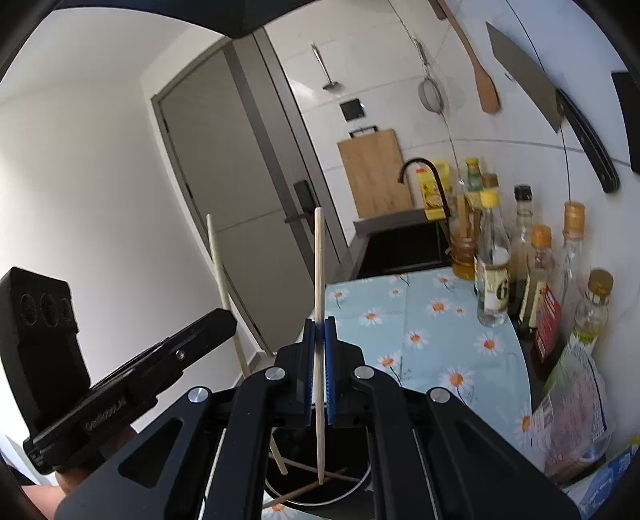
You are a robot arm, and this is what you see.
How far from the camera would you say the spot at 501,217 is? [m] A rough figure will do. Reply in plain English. Along the camera's viewing axis, the spot at 501,217 is 0.30 m out.
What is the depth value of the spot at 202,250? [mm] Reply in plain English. The estimated depth of the spot at 202,250 from the camera is 1537 mm.
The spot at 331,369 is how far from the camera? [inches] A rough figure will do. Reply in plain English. The distance between the lens and the spot at 331,369 is 3 in.
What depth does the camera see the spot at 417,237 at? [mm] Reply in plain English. The spot at 417,237 has a depth from the camera of 984 mm.
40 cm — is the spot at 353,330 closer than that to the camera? no
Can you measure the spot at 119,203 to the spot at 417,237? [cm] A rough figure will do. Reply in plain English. As the crow flies, the spot at 119,203 to the spot at 417,237 is 155 cm.
